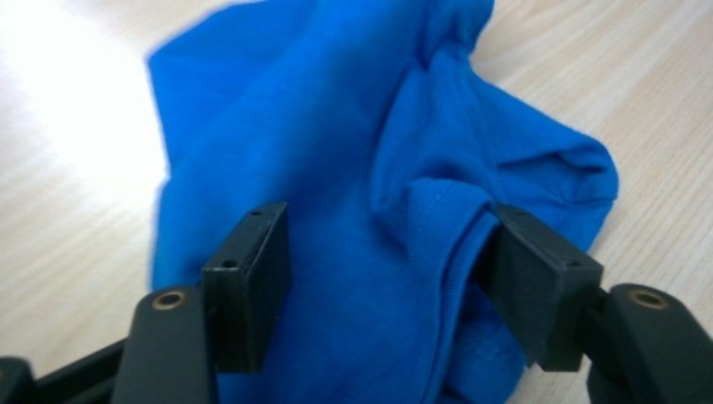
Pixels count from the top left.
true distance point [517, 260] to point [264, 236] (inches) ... 2.2
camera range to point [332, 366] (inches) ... 3.7
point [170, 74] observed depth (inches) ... 6.8
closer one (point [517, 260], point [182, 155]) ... point [517, 260]
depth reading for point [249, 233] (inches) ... 3.2
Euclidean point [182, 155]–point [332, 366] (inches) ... 4.2
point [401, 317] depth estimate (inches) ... 3.9
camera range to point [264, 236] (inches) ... 3.2
